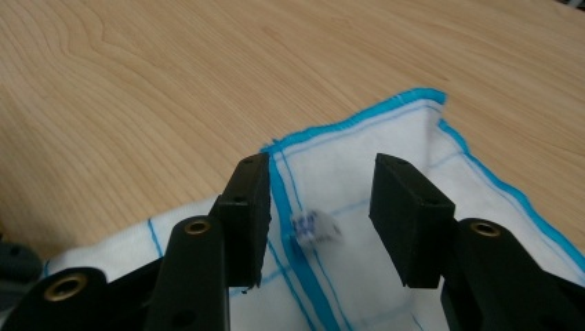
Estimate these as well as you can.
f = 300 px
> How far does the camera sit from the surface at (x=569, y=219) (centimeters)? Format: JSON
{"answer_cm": 16.2}
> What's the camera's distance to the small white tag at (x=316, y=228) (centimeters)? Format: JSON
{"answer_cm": 15.3}
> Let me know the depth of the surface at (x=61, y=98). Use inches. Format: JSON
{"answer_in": 7.9}
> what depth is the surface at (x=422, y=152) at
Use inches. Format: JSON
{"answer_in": 7.3}
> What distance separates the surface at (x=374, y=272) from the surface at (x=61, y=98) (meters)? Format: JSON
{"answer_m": 0.225}
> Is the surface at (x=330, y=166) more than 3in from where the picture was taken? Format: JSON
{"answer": true}
